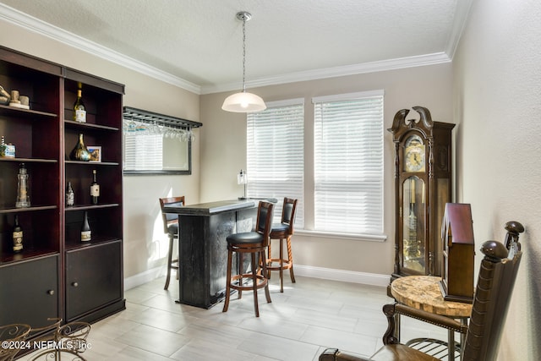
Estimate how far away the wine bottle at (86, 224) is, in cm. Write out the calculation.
Edges: (86, 211), (86, 242)
Actual size ≈ 30.4 cm
Apparent size = 242 - 211 = 31 px
Focal length ≈ 300 px
Distance = focal length × actual size / apparent size = 300 × 30.4 / 31 = 294.2 cm
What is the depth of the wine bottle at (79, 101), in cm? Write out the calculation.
Edges: (79, 82), (79, 122)
Actual size ≈ 38.6 cm
Apparent size = 122 - 82 = 40 px
Distance = focal length × actual size / apparent size = 300 × 38.6 / 40 = 289.5 cm
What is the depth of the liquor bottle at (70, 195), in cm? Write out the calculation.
Edges: (70, 182), (70, 206)
Actual size ≈ 23.7 cm
Apparent size = 206 - 182 = 24 px
Distance = focal length × actual size / apparent size = 300 × 23.7 / 24 = 296.2 cm
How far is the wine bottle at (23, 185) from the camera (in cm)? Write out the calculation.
Edges: (23, 163), (22, 207)
Actual size ≈ 37.6 cm
Apparent size = √((23 - 22)² + (207 - 163)²) = 44 px
Distance = focal length × actual size / apparent size = 300 × 37.6 / 44 = 256.4 cm
